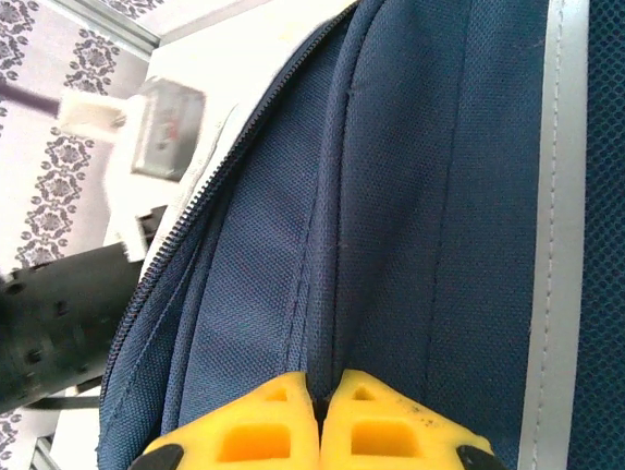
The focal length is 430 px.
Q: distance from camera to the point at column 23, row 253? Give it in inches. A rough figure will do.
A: 27 in
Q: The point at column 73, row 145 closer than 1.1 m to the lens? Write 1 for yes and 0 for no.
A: 1
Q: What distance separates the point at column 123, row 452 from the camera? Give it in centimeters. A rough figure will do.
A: 12 cm
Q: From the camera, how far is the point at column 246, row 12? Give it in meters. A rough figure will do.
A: 0.59 m
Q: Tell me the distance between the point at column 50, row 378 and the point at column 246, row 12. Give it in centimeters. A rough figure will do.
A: 56 cm
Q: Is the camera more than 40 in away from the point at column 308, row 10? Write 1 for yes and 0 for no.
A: 0
